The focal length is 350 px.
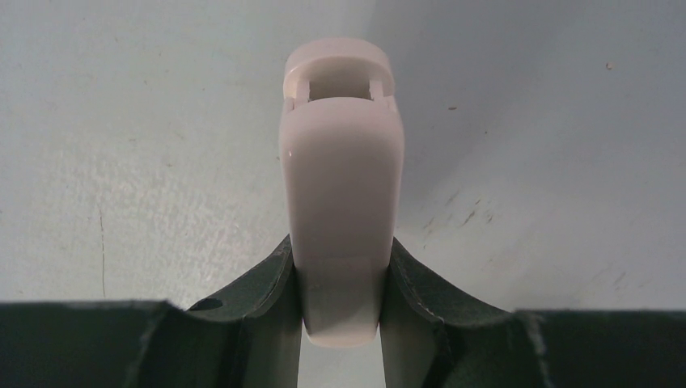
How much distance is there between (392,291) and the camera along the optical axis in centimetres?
9.4

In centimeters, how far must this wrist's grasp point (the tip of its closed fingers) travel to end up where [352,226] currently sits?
6.4

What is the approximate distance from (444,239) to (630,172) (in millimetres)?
87

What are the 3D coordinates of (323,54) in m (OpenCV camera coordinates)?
(-0.005, -0.032, 0.081)

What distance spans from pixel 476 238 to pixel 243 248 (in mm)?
120

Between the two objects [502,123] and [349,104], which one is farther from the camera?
[502,123]

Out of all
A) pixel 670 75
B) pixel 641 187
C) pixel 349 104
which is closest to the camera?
pixel 349 104

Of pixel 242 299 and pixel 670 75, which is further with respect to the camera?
pixel 670 75

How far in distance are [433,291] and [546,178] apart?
10.8 cm

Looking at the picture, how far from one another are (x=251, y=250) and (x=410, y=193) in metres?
0.088

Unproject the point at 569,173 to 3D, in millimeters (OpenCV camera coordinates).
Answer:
(100, -9, 156)

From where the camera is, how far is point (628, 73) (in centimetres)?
13.5

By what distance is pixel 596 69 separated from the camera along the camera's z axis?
135 millimetres

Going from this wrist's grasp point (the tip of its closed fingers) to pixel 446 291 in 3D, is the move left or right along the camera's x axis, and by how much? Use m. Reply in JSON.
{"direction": "right", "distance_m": 0.025}

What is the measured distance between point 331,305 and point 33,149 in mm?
165

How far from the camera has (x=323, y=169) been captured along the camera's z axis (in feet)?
0.245

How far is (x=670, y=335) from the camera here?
31 millimetres

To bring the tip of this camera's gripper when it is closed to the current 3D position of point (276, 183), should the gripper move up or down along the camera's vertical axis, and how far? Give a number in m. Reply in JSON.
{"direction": "up", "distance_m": 0.022}

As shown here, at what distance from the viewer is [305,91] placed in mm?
80

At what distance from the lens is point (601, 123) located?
0.474 ft

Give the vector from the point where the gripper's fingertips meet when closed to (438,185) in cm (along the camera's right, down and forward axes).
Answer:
(4.5, -2.1, 1.2)

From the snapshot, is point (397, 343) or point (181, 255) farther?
point (181, 255)

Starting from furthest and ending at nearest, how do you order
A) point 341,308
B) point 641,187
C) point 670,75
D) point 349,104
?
point 641,187 → point 670,75 → point 341,308 → point 349,104

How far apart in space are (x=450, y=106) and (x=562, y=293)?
124mm

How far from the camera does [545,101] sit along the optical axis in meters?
0.142

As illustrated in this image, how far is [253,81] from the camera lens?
0.475 ft

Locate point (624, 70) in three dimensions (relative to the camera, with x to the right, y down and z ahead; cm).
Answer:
(10.9, -4.8, 13.5)
